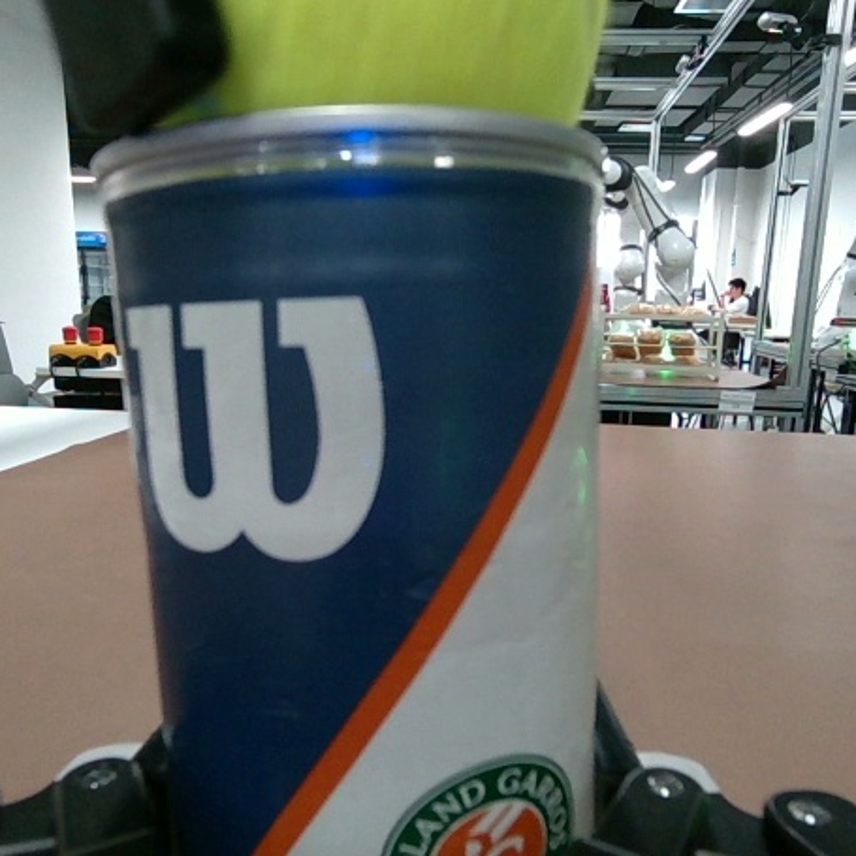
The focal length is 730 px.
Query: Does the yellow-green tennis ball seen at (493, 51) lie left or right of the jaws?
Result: right
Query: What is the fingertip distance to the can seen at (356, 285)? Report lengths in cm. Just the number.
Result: 12
